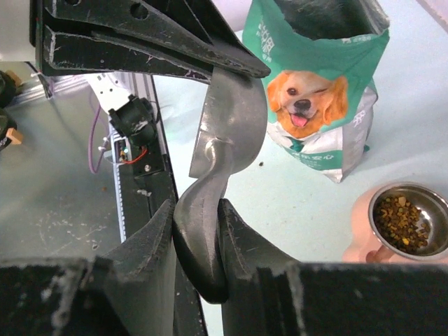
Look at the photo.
Is point (x=442, y=283) more in the foreground than the pet food at (x=401, y=223)? Return a boolean. Answer: True
At what distance from the camera does point (x=111, y=213) appear in cm? Answer: The depth is 63.7 cm.
How far is the teal-green dog-print bag at (x=318, y=91) from where the picture was taken in cm? Answer: Depth: 39.5 cm.
